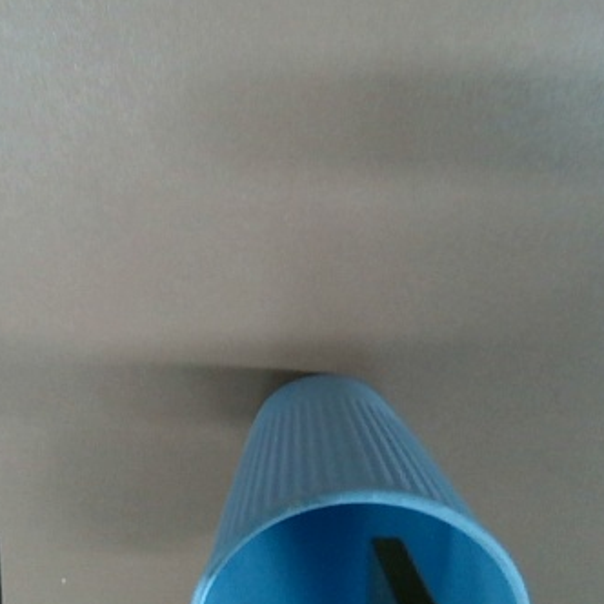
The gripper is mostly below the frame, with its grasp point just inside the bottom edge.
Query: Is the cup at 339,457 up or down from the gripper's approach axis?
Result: Up.
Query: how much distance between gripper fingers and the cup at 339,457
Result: 4.8cm.
